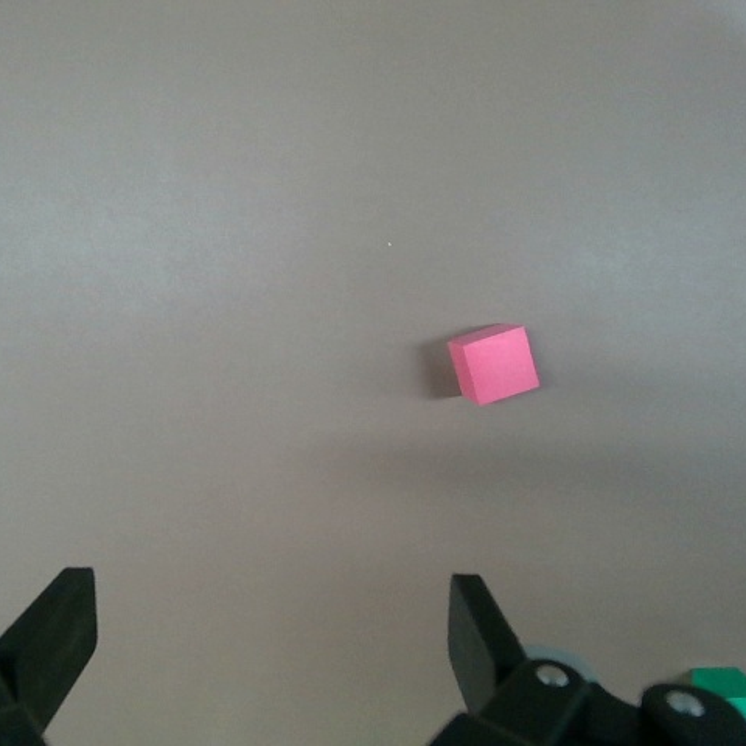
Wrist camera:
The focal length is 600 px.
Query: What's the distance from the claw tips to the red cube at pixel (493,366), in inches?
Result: It measures 17.2 in.
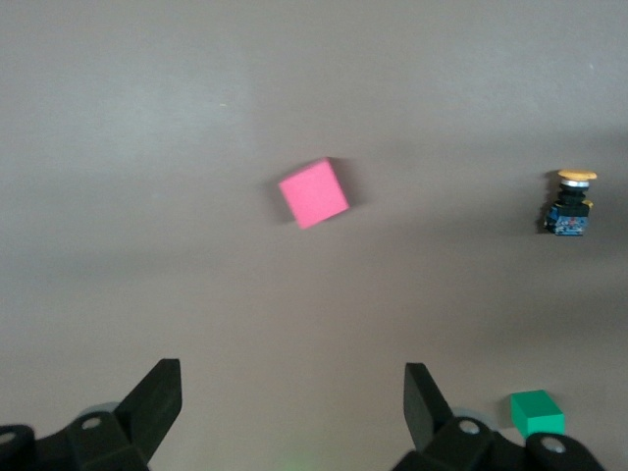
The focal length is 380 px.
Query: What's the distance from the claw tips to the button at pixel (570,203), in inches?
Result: It measures 17.5 in.
